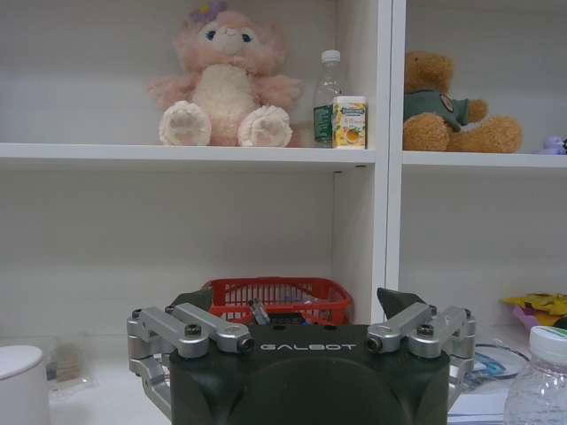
What is the distance between the camera and pixel (158,72)? (Unit: m)
Answer:
0.662 metres
farther from camera: pixel (128,166) or pixel (526,80)?
Answer:
Pixel (526,80)
How far is pixel (468,104) from me, looking through this camera? (Unit: m)
Answer:
0.623 metres
